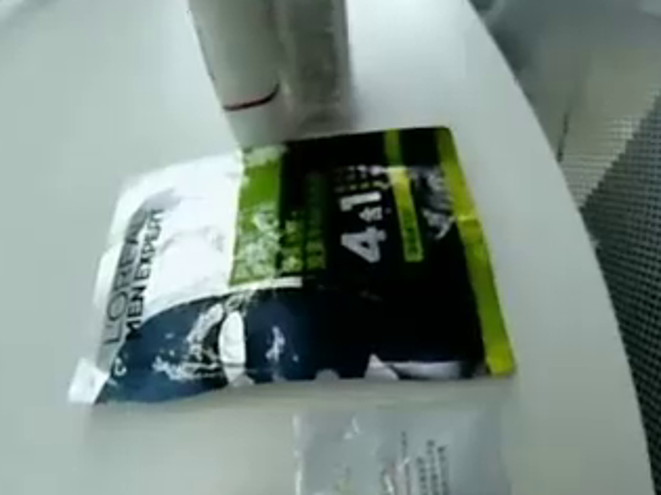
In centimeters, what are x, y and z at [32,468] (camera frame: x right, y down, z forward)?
(-11.9, 7.9, 12.9)

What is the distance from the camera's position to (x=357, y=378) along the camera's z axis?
0.446ft

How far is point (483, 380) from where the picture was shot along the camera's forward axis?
132 mm

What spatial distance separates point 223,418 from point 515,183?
14.9cm

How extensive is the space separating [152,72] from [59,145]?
8.1 cm

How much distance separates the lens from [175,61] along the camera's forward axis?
28.3cm

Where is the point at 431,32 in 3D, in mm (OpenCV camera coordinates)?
(63, -145, 266)

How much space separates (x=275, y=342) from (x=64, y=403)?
9.1 centimetres

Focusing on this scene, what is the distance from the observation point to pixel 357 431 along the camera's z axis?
12.7 centimetres

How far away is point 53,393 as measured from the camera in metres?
0.15

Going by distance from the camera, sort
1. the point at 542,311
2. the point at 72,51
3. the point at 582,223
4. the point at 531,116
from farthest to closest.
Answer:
the point at 72,51
the point at 531,116
the point at 582,223
the point at 542,311

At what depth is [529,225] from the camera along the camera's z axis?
0.17m

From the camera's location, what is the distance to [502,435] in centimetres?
12.1

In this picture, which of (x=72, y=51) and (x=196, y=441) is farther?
(x=72, y=51)

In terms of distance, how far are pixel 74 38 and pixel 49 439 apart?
41.7 cm

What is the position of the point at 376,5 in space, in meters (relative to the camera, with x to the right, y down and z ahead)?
(0.031, -0.185, 0.300)

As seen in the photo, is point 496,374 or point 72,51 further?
point 72,51

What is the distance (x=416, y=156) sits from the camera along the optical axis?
0.19 metres

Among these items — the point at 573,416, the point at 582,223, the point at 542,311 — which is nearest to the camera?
the point at 573,416

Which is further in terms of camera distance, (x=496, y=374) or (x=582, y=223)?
(x=582, y=223)

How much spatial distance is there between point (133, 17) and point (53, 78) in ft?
0.33

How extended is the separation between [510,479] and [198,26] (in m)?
0.19

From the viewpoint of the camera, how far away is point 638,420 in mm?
115
